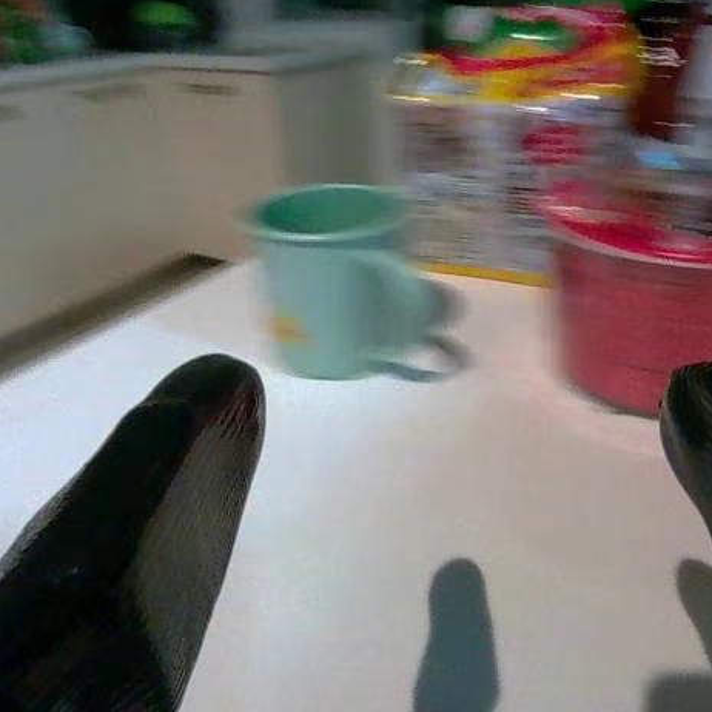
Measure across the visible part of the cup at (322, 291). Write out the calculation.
Physical span ≈ 7.1 cm
Edges: (271, 305), (412, 269)
Span in the image = √((412 - 271)² + (305 - 269)²) = 146 px
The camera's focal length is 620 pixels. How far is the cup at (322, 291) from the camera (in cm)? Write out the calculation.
Distance from the camera = focal length · physical span / span in the image = 620 · 7.1 / 146 = 30.2 cm
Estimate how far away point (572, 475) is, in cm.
24.5
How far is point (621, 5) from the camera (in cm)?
40.8
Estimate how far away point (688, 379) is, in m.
0.092
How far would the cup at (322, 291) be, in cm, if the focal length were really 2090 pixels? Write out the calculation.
Distance from the camera = focal length · physical span / span in the image = 2090 · 7.1 / 146 = 101.6 cm
